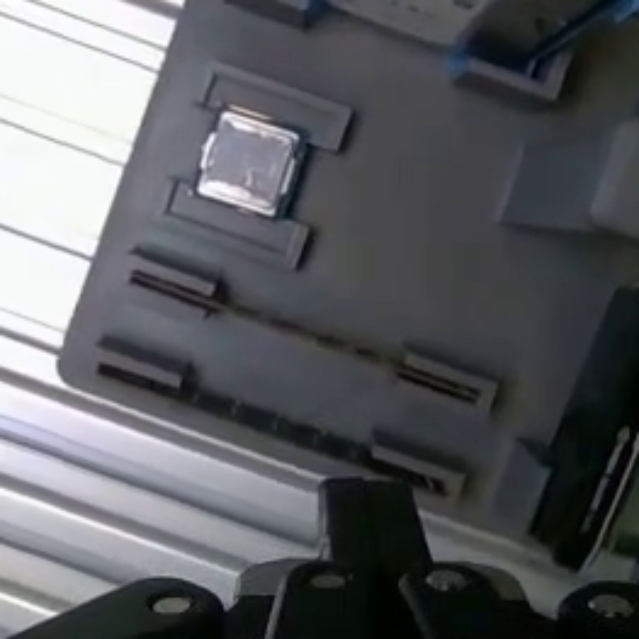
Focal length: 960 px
The estimated width of the processor chip seen at <251, 156> is 35 millimeters.
